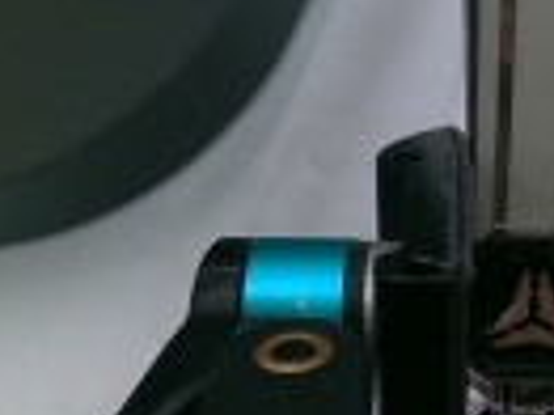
closer to camera: the spot at pixel (370, 184) or the spot at pixel (446, 328)? Answer in a sentence. Comparing how far the spot at pixel (370, 184) and the spot at pixel (446, 328) are from the camera, the nearer is the spot at pixel (446, 328).
What's the distance between the spot at pixel (370, 184) and the spot at pixel (234, 226) in meters? Answer in a sentence. A straight line from the spot at pixel (370, 184) to the spot at pixel (234, 226) would be 0.030 metres long.
dist the spot at pixel (446, 328) to the spot at pixel (217, 374) in meters? Answer in a sentence. The straight-line distance between the spot at pixel (446, 328) and the spot at pixel (217, 374) is 0.020 metres.
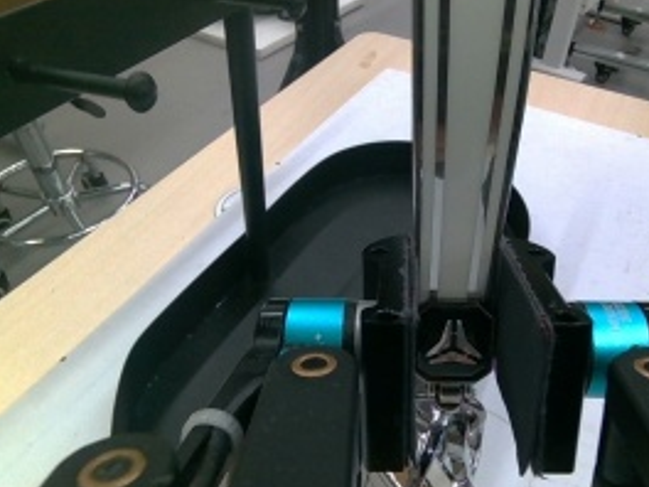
closer to camera: the spot at pixel (97, 414) or the spot at pixel (38, 131)? Answer in a sentence. Comparing how far the spot at pixel (97, 414) and the spot at pixel (38, 131) are from the camera, the nearer is the spot at pixel (97, 414).
What's the distance between the spot at pixel (60, 175) and the spot at pixel (392, 40) in meters? Answer in a sentence. A straight line from the spot at pixel (60, 175) to the spot at pixel (392, 40) would be 0.893 metres long.
dist the spot at pixel (89, 222) to the spot at pixel (97, 414) in meters? Answer in a sentence. The straight-line distance between the spot at pixel (89, 222) and the spot at pixel (97, 414) is 1.118 metres.
